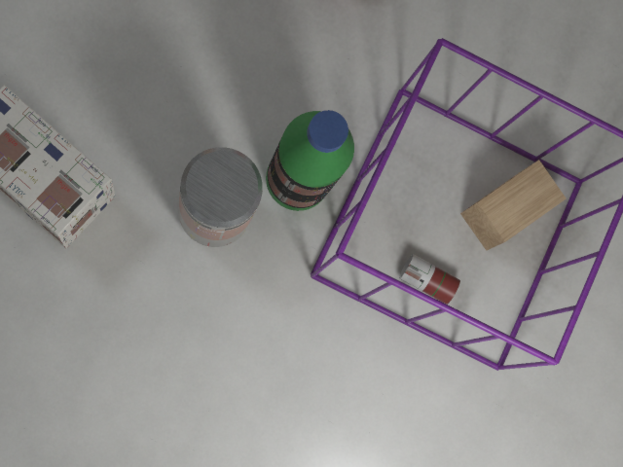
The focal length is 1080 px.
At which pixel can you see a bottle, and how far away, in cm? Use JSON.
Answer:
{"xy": [310, 160], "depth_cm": 84.6}

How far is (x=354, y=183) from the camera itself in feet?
3.288

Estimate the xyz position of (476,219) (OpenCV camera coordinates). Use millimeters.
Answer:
(151, -13, 989)

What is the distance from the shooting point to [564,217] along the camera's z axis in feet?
3.361

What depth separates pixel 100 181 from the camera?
35.25 inches

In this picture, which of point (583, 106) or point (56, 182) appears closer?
point (56, 182)

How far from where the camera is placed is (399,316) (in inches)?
38.90

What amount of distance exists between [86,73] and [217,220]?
22.8 cm

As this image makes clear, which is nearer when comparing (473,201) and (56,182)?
(56,182)

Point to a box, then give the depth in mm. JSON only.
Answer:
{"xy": [34, 166], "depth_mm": 890}

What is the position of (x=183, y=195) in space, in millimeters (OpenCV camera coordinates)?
(-102, -31, 863)

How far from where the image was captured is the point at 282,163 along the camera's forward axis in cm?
88.0

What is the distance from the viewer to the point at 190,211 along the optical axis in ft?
2.832

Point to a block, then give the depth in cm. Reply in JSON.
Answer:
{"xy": [513, 205], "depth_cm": 96.6}

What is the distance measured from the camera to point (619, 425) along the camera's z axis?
100.7 centimetres

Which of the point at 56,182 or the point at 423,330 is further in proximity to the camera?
the point at 423,330

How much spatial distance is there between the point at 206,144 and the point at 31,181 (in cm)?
17.5

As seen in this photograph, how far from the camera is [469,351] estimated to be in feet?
3.255

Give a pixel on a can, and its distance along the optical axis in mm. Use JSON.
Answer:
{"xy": [219, 196], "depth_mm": 865}

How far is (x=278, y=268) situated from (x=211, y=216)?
14.2 centimetres

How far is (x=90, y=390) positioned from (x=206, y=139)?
0.249 metres
